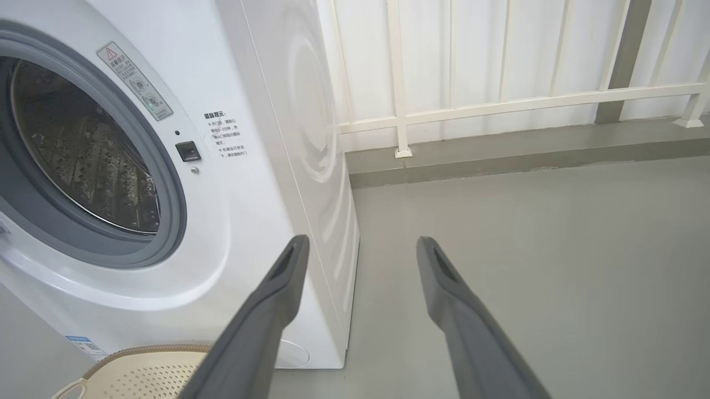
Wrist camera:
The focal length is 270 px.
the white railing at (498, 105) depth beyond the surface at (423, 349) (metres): 0.460
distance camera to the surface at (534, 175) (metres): 0.925
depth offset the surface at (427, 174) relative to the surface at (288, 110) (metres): 0.672
